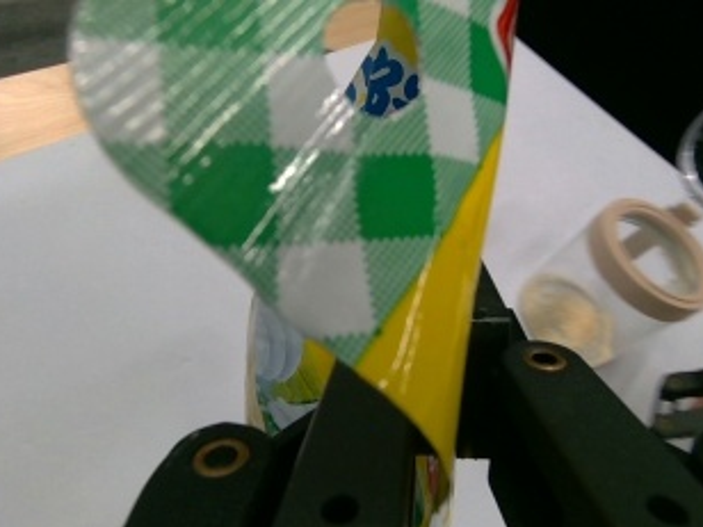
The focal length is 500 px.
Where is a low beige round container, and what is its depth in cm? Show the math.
Pixel: (626, 281)
Endpoints: (587, 227), (647, 335)
Span in pixels = √((647 − 587)² + (335 − 227)²) = 124 px
Physical span ≈ 7.3 cm
Depth = focal length × physical span / span in pixels = 500 × 7.3 / 124 = 29.4 cm
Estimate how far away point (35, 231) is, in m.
0.266
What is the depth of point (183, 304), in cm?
27.3
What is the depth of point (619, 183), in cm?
48.7
